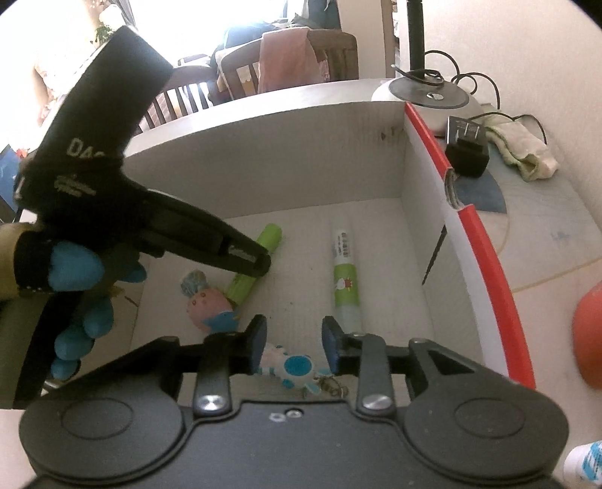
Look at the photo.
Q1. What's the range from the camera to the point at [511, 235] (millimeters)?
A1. Looks like 215 mm.

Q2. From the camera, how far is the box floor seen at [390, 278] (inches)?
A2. Looks like 8.6 in.

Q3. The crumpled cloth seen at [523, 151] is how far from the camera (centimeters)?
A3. The crumpled cloth seen at [523, 151] sits about 25.7 cm away.

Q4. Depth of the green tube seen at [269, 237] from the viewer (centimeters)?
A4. About 24.7 cm.

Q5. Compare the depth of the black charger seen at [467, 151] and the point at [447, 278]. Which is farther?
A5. That would be the black charger seen at [467, 151].

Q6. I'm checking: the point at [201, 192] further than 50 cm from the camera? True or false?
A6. False

